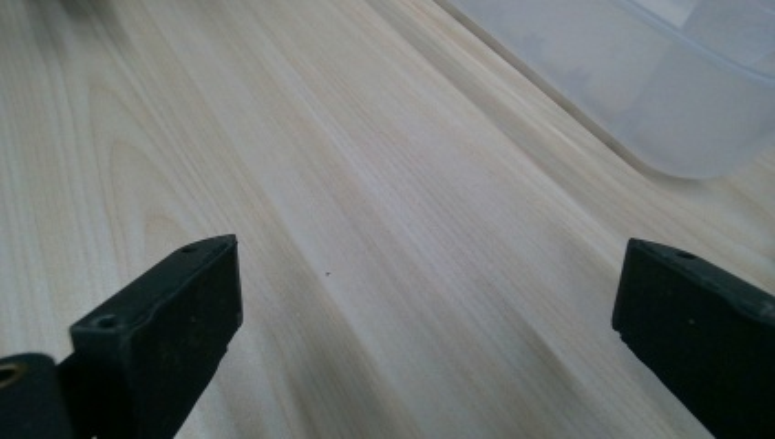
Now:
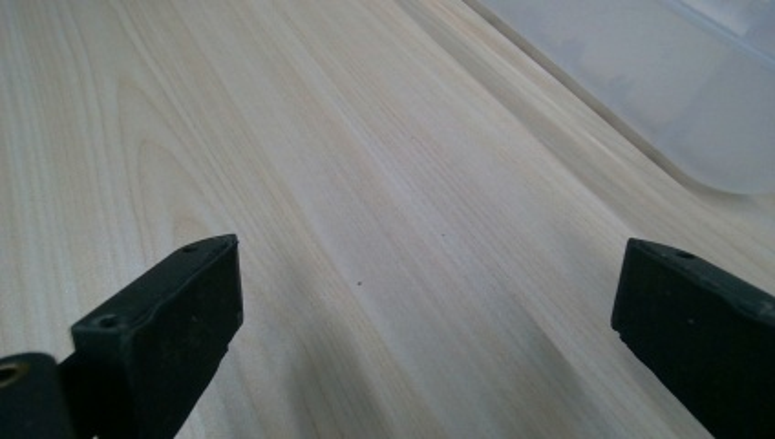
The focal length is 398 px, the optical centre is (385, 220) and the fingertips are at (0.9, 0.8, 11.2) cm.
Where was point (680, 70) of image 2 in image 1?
[630, 61]
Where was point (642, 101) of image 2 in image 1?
[598, 92]
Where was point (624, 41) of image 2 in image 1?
[578, 35]
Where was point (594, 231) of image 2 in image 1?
[556, 219]
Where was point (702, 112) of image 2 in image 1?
[652, 101]
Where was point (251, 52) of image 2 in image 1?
[222, 52]
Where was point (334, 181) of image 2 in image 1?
[304, 176]
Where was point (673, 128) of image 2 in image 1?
[628, 118]
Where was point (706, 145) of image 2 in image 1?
[658, 132]
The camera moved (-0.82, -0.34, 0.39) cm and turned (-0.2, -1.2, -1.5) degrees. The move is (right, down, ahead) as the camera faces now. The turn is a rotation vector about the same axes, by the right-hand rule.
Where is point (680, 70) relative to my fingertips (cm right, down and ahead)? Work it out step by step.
Same point in image 1: (630, 61)
Lens distortion: small
With the camera's turn undone = (630, 61) rotated by (0.2, 1.2, 1.5) degrees = (646, 64)
Disparity in x = 646 - 680 = -34 px
Pixels from centre = 646 - 385 = 261 px
Depth = (focal length * move right - pixels from centre * move ahead) / disparity = (398 * (-0.82) - 261 * 0.39) / (-34) = (-326.36 - 101.79) / (-34) = -428.15 / (-34) = 12.6 cm
Right of the camera = (x - centre x) * depth / focal length = (680 - 385) * 12.6 / 398 = 9.3 cm
Down from the camera = (y - centre y) * depth / focal length = (70 - 220) * 12.6 / 398 = -4.7 cm
From the fingertips = (right, down, depth) - fingertips = (9.3, -4.7, 12.6) - (0.9, 0.8, 11.2) = (8.4, -5.5, 1.4) cm
Is that point where the fingertips would close? no
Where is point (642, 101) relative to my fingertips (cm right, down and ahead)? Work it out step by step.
Same point in image 1: (598, 92)
Lens distortion: small
With the camera's turn undone = (598, 92) rotated by (0.2, 1.2, 1.5) degrees = (612, 95)
Disparity in x = 612 - 642 = -30 px
Pixels from centre = 612 - 385 = 227 px
Depth = (focal length * move right - pixels from centre * move ahead) / disparity = (398 * (-0.82) - 227 * 0.39) / (-30) = (-326.36 - 88.53) / (-30) = -414.89 / (-30) = 13.8 cm
Right of the camera = (x - centre x) * depth / focal length = (642 - 385) * 13.8 / 398 = 8.9 cm
Down from the camera = (y - centre y) * depth / focal length = (101 - 220) * 13.8 / 398 = -4.1 cm
From the fingertips = (right, down, depth) - fingertips = (8.9, -4.1, 13.8) - (0.9, 0.8, 11.2) = (8.0, -4.9, 2.6) cm
Is that point where the fingertips would close? no
